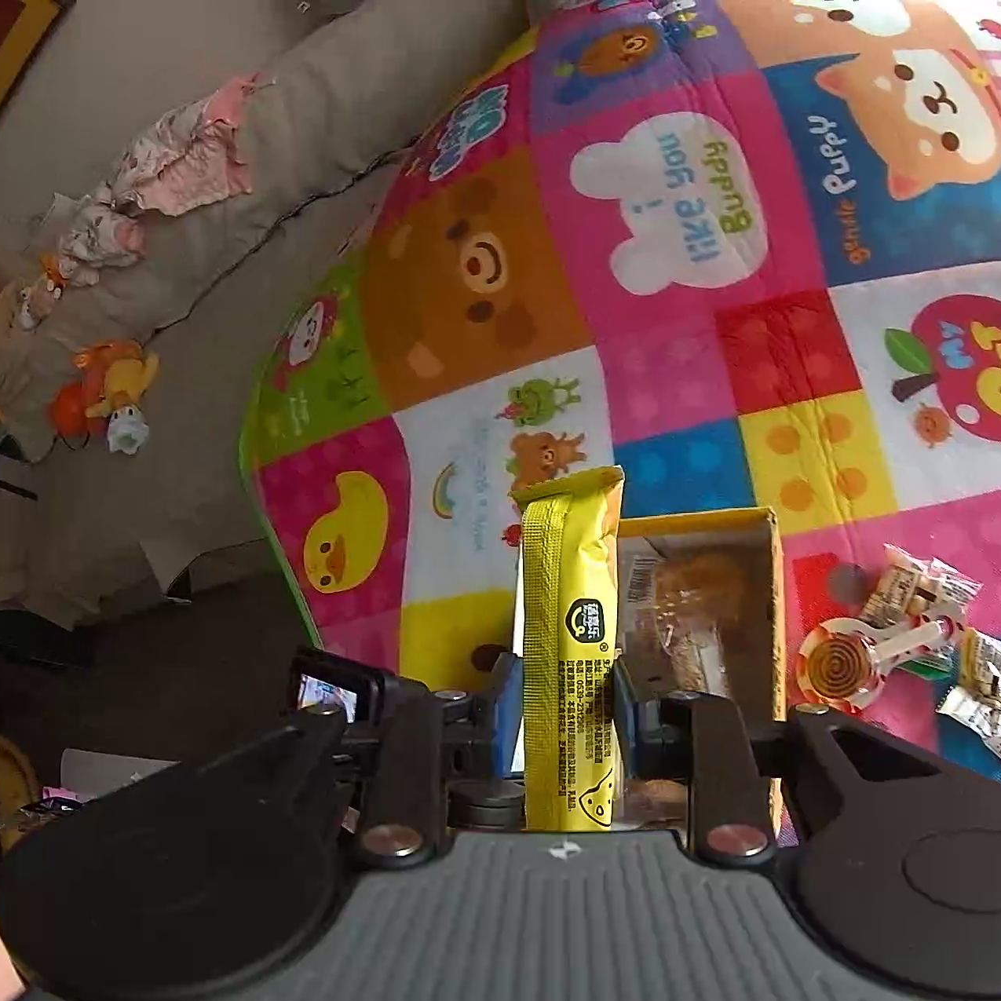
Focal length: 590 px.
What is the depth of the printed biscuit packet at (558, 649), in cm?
13.5
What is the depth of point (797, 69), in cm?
31.9
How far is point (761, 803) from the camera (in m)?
0.063
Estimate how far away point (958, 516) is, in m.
0.330
